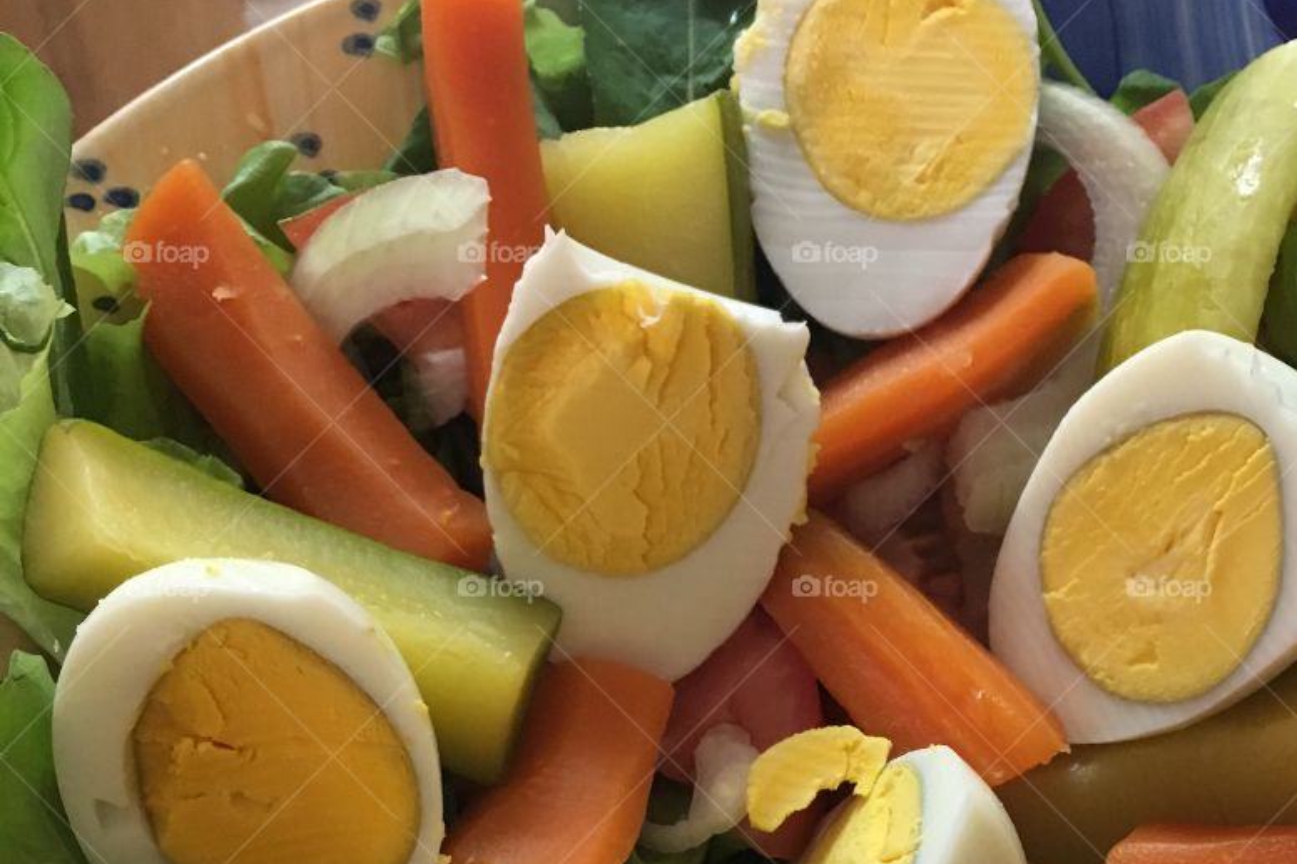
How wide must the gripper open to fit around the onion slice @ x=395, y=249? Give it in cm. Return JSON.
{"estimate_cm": 1.5}
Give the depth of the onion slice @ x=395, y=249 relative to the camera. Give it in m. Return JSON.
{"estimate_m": 0.354}
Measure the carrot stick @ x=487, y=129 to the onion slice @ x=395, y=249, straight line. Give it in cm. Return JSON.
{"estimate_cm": 2.1}
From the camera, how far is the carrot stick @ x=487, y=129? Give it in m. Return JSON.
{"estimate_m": 0.359}
